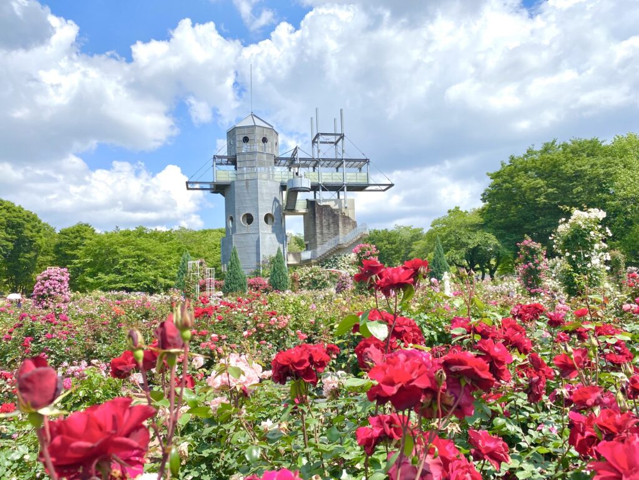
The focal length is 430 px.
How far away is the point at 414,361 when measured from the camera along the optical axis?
1003 mm

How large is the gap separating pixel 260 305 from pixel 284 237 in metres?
20.4

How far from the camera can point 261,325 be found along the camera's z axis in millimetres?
6133

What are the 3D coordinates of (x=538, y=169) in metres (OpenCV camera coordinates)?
(14.66, -4.69, 28.81)

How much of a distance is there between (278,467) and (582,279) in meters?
9.17

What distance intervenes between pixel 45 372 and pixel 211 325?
6.14 meters

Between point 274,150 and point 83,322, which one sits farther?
point 274,150

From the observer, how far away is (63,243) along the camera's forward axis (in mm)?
35969

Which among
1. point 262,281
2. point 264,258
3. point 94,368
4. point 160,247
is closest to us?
point 94,368

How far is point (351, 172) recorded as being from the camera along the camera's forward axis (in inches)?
1210

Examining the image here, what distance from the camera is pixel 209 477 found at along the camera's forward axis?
206 centimetres

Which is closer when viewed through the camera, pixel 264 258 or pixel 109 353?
pixel 109 353

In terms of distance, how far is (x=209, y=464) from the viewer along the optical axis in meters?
2.22

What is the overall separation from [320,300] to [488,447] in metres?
11.1

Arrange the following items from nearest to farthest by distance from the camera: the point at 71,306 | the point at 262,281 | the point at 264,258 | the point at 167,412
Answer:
the point at 167,412 → the point at 71,306 → the point at 262,281 → the point at 264,258

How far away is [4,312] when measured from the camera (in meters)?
8.73

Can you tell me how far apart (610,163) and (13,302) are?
1203 inches

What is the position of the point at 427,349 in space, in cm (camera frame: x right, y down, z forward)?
(45, 46, 181)

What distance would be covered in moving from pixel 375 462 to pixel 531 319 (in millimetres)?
1883

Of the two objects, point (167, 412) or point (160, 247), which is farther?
point (160, 247)

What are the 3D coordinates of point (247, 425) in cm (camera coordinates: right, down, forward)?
(-37, 95, 221)

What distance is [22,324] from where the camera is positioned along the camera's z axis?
6.68 m

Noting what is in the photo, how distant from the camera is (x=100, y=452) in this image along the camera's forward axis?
2.23 feet
